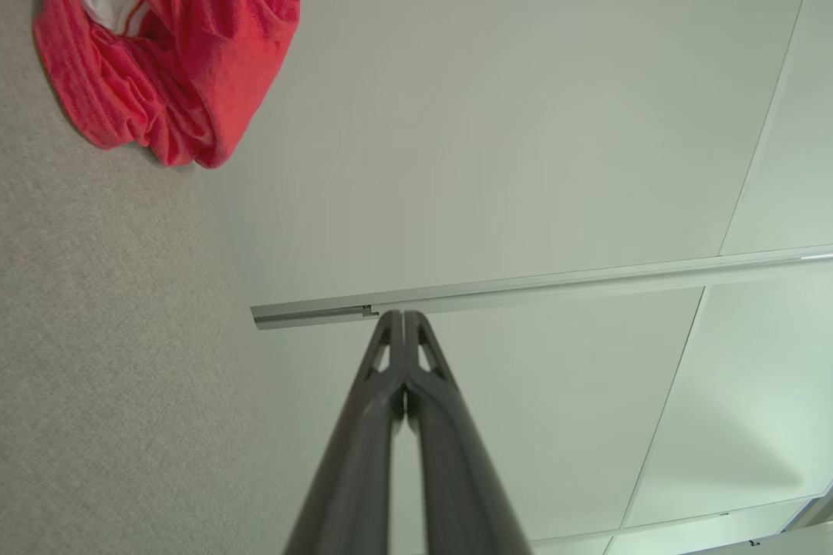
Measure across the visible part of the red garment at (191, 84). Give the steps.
Real span ≈ 12.3 cm
Endpoints: (52, 84), (271, 84)
Span in the image = 271 - 52 = 219 px
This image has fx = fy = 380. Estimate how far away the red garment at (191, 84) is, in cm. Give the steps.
Depth = focal length · real span / span in the image = 380 · 12.3 / 219 = 21.3 cm
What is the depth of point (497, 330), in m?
0.875
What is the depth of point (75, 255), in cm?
19.2
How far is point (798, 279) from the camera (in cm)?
87.7
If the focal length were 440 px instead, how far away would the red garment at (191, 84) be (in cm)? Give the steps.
Depth = focal length · real span / span in the image = 440 · 12.3 / 219 = 24.7 cm
